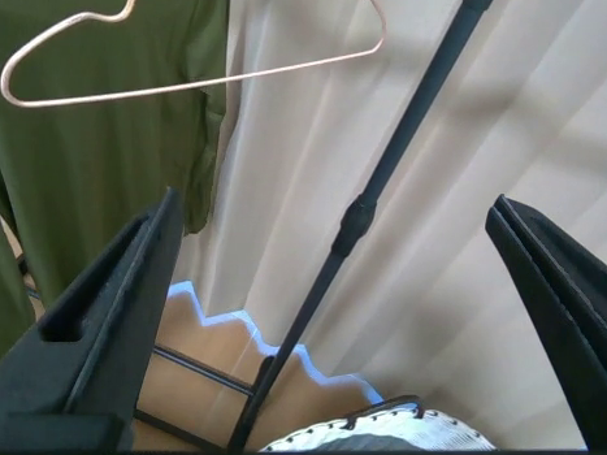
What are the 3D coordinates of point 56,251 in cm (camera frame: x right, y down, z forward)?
(-34.5, 3.4, 59.0)

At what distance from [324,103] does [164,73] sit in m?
0.23

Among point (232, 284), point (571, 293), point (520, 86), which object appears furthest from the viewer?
point (232, 284)

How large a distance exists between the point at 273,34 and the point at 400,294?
59.2 cm

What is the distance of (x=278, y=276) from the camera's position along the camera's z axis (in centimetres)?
100.2

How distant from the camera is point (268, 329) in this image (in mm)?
1168

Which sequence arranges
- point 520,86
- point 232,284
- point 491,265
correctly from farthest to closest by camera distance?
point 232,284
point 491,265
point 520,86

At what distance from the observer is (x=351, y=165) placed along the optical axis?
70.5 centimetres

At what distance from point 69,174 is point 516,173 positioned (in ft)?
2.04

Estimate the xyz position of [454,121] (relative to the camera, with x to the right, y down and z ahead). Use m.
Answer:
(0.213, -0.149, 0.591)

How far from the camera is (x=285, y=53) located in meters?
0.59

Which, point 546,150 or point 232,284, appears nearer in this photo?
point 546,150

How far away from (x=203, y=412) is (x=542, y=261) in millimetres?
1077

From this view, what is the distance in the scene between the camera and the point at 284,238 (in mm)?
907

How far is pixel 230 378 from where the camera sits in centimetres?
110.3

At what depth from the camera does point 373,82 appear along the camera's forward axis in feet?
1.91

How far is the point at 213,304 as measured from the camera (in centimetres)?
115.3

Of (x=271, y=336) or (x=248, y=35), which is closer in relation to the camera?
(x=248, y=35)

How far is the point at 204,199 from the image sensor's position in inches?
34.25

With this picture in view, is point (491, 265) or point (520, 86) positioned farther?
point (491, 265)

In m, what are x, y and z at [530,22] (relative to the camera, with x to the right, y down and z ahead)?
(0.259, -0.232, 0.473)

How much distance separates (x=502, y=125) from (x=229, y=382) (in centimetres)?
88.4

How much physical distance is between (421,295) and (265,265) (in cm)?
35.7
